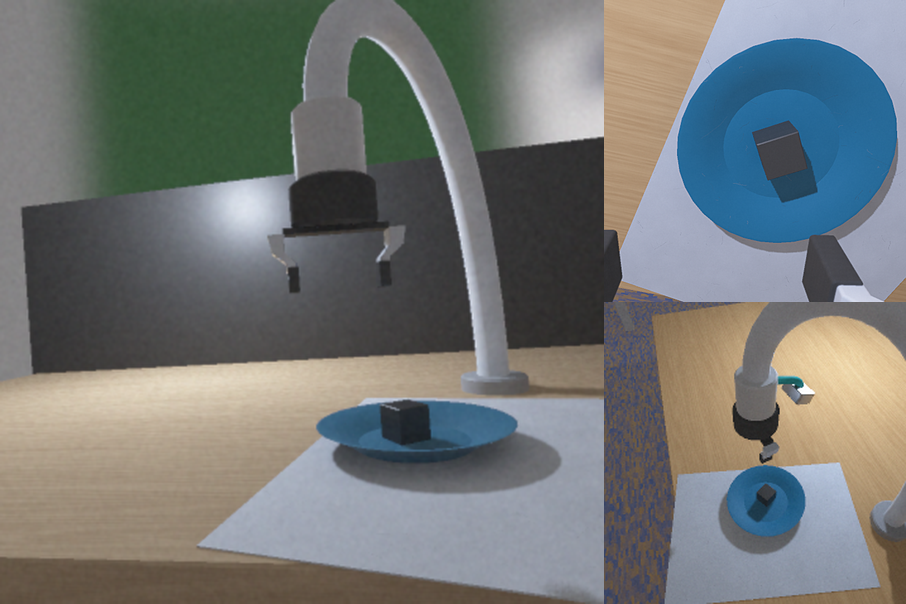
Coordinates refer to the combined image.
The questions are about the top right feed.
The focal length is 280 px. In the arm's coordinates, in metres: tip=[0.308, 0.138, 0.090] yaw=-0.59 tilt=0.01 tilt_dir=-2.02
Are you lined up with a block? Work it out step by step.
Block: at (779, 150)
Where the gripper would land: (715, 141)
Error right in the image: about 0.050 m
Error up in the image: about 0.004 m
Image right, in the arm's axes = (cos(yaw), sin(yaw)) = (cos(-0.59), sin(-0.59)) = (0.831, -0.556)
Image up, in the arm's axes = (-sin(yaw), cos(yaw)) = (0.556, 0.831)
Move = error right * image right + error up * image up = 0.050 * (0.831, -0.556) + 0.004 * (0.556, 0.831) = (0.044, -0.024) m
Target = tip + move = (0.308, 0.138) + (0.044, -0.024) = (0.352, 0.114) m
Distance to move = sqrt(0.044^2 + (-0.024)^2) = 0.050 m
Lined up (within 0.02 m)? 0.050 >= 0.02, so no
